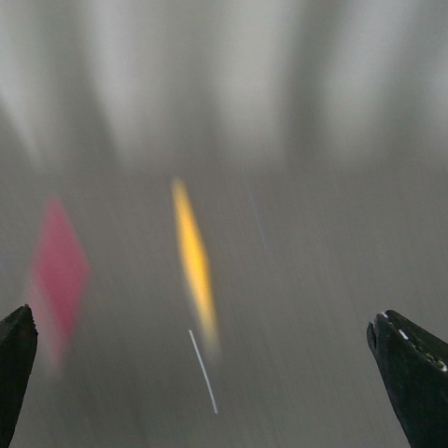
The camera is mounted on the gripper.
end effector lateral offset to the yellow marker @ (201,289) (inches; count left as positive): -0.9
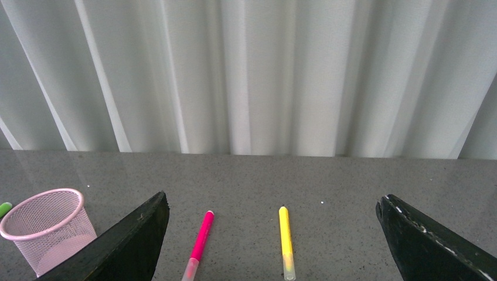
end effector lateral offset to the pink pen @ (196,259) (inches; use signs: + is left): 3.4
